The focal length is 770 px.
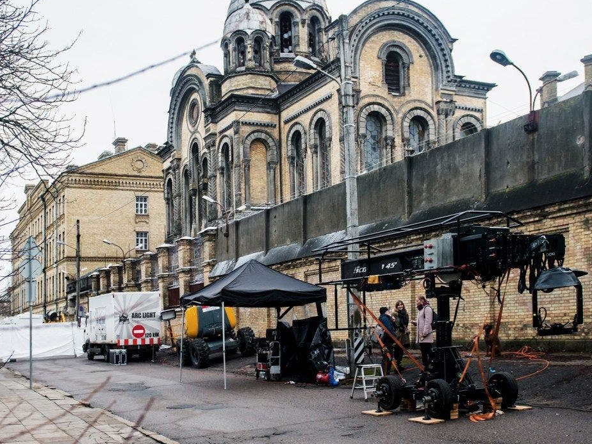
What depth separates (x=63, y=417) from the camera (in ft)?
41.7

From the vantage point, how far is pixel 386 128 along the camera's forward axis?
38357 mm

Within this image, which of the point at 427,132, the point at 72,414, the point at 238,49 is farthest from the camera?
the point at 238,49

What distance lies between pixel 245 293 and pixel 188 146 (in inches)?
1337

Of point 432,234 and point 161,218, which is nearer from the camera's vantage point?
point 432,234

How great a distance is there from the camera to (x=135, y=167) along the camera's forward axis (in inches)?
2813

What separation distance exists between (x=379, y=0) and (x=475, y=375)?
87.8 feet

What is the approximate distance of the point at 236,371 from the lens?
22871 millimetres

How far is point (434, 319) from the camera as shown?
15.9 meters

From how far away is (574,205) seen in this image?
1586cm

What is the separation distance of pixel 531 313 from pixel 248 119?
28.8 meters

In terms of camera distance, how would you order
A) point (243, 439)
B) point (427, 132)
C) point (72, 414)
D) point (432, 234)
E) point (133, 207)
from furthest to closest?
1. point (133, 207)
2. point (427, 132)
3. point (432, 234)
4. point (72, 414)
5. point (243, 439)

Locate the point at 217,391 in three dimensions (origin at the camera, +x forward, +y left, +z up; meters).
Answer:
(17.15, 1.76, -3.80)

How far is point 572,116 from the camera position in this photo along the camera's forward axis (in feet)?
54.3

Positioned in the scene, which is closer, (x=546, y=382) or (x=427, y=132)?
(x=546, y=382)

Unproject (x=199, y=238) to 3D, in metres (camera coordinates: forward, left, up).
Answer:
(37.00, 4.67, -0.81)

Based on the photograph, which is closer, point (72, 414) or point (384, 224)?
point (72, 414)

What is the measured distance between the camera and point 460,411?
11.6 meters

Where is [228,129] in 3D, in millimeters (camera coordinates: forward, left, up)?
(44629, 3945, 5421)

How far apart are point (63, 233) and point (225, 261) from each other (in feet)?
131

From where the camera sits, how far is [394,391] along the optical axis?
12027mm

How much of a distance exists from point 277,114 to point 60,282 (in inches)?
1481

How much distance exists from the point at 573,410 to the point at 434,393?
7.12ft
